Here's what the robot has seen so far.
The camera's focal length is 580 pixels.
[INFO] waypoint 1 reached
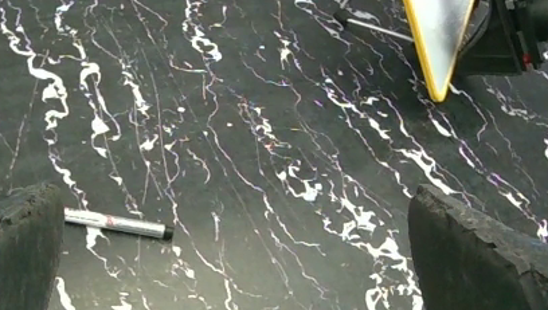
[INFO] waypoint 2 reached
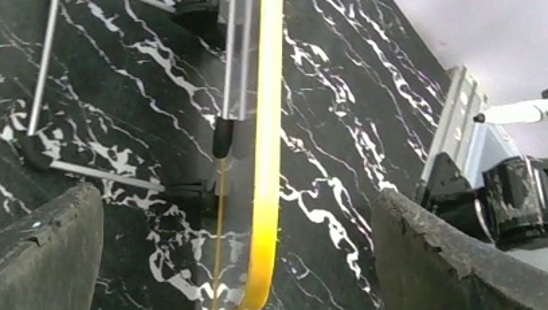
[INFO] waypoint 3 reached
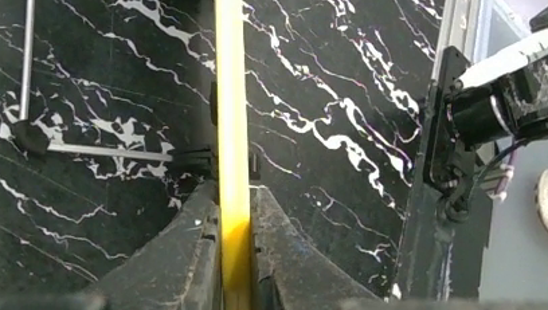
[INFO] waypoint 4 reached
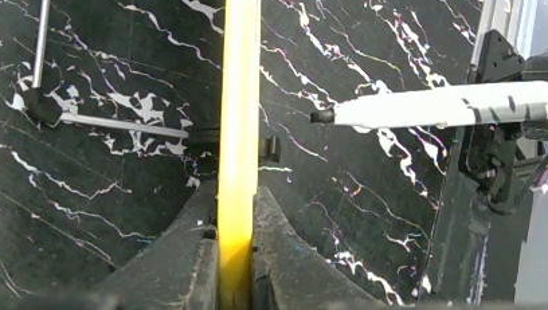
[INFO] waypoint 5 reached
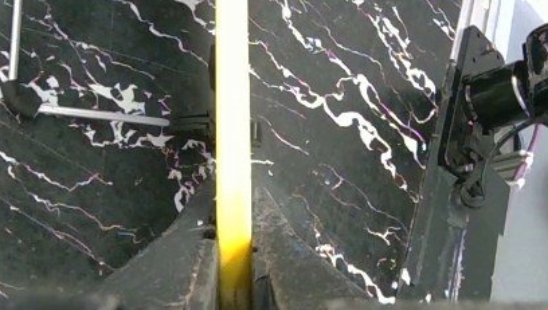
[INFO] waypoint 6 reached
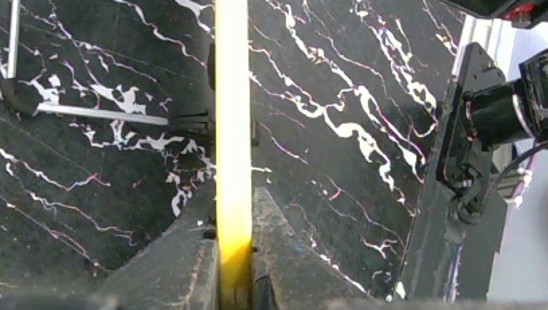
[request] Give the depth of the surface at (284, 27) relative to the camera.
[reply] 48.0 cm
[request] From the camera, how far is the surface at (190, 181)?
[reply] 38.6 cm
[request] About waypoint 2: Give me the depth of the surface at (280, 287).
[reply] 47.7 cm
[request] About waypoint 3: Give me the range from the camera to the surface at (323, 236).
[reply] 48.1 cm
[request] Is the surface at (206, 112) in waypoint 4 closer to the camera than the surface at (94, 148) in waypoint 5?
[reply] no
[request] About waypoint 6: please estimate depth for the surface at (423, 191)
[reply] 55.5 cm
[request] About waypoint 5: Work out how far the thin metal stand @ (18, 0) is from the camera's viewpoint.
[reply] 33.2 cm
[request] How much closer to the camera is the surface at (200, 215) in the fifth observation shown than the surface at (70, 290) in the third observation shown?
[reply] 22.3 cm
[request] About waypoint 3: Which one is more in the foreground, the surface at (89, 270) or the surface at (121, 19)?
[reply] the surface at (89, 270)
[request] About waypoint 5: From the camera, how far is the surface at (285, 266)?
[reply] 8.9 cm
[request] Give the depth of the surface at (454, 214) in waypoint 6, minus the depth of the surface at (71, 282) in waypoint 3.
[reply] 24.1 cm
